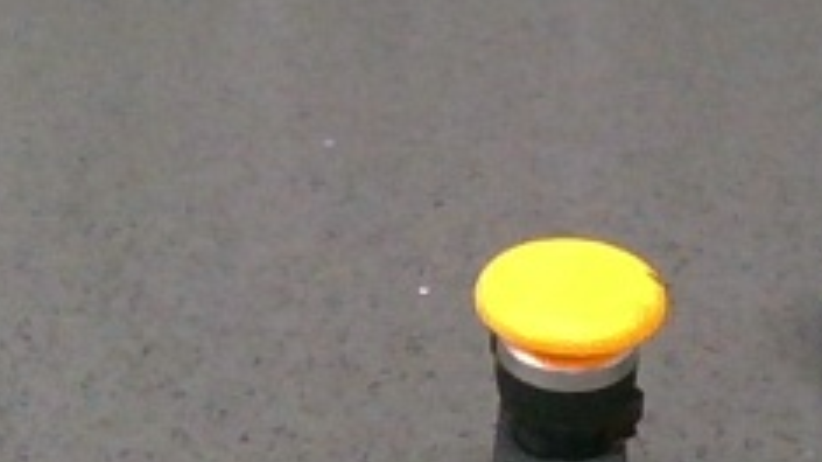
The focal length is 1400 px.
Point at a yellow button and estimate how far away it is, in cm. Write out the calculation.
Pixel: (561, 299)
Edge pixels: (477, 301), (666, 301)
Apparent span = 666 - 477 = 189 px
True span ~ 3.8 cm
Distance = focal length * true span / apparent span = 1400 * 3.8 / 189 = 28.1 cm
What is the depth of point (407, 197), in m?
0.47
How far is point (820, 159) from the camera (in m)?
0.51
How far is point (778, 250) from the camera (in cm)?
44.8
